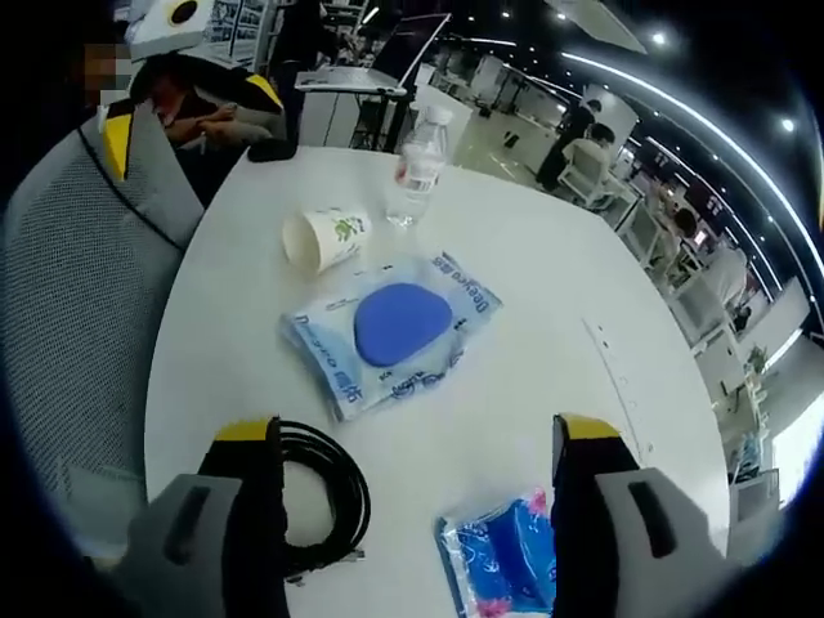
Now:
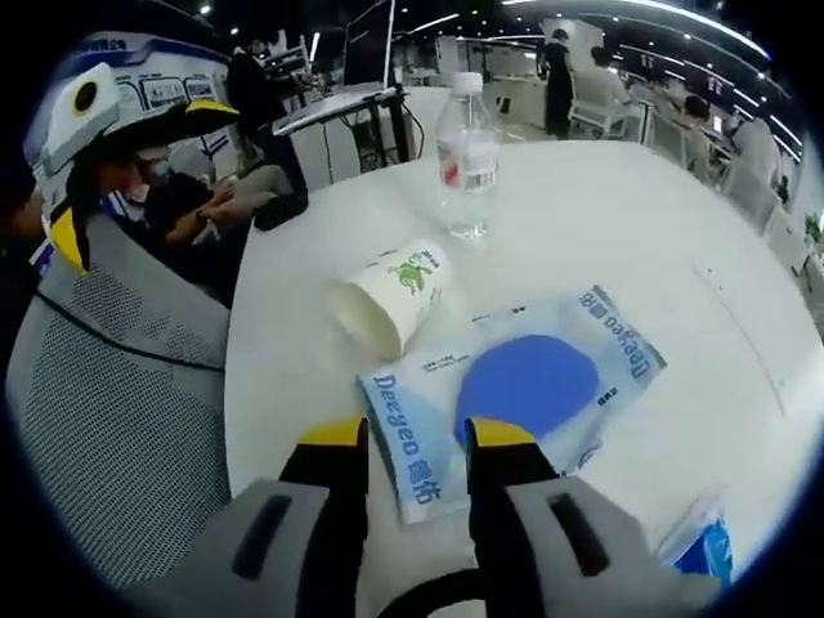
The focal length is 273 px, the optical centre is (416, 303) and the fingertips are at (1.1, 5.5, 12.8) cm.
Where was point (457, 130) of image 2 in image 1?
[415, 144]
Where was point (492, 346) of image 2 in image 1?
[378, 288]
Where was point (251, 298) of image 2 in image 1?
[225, 206]
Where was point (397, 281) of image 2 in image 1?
[333, 228]
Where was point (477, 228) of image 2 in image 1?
[406, 219]
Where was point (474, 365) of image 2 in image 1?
[367, 297]
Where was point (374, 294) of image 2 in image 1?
[316, 229]
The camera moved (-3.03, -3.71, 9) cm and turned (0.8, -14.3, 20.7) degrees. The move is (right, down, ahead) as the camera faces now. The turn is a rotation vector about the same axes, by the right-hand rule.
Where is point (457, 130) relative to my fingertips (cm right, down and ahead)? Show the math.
Match in image 1: (415, 144)
Lens distortion: too large to triangulate
Estimated depth: about 20.6 cm
Right of the camera: about 3.7 cm
Down from the camera: about -15.5 cm
From the fingertips = (right, down, depth) - fingertips = (3.7, -15.5, 20.6) - (1.1, 5.5, 12.8) = (2.6, -21.0, 7.8) cm
Would closing now pinch that exact spot? no
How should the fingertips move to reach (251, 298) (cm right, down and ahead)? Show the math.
Match in image 1: (225, 206)
Lens distortion: too large to triangulate
Estimated depth: about 28.1 cm
Right of the camera: about -19.6 cm
Down from the camera: about -0.7 cm
From the fingertips = (right, down, depth) - fingertips = (-19.6, -0.7, 28.1) - (1.1, 5.5, 12.8) = (-20.7, -6.2, 15.3) cm
Would closing now pinch that exact spot? no
